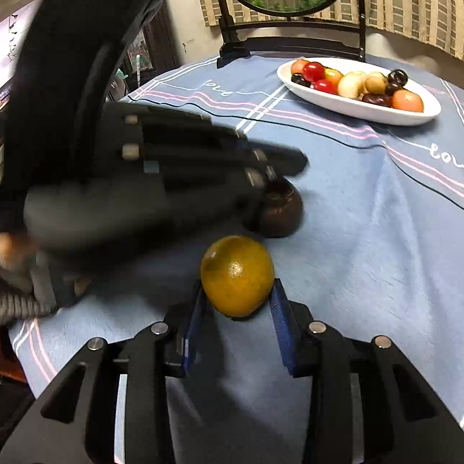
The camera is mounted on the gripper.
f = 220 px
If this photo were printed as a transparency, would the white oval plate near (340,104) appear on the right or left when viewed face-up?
right
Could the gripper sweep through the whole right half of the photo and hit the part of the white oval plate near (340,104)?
yes
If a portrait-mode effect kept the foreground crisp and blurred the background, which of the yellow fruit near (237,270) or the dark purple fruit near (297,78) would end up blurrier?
the dark purple fruit
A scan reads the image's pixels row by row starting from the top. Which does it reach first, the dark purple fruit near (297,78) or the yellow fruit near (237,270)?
the dark purple fruit
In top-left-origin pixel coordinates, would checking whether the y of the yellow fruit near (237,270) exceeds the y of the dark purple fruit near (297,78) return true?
yes
